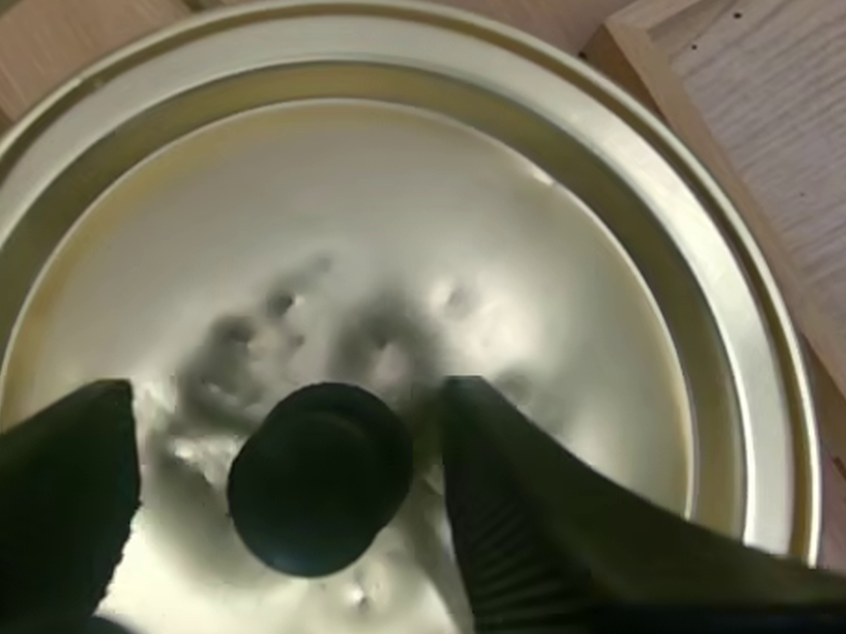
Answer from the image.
The wooden tray at 793,58 would linger in the frame longest under a pan in which direction, left or right?
right
Looking at this photo's reflection in a mirror, which side of the picture is the wooden tray at 793,58 on, right or left?
left
If a loop walks image rows from top to bottom, which of the black knob or the lid does it hit first?
the lid
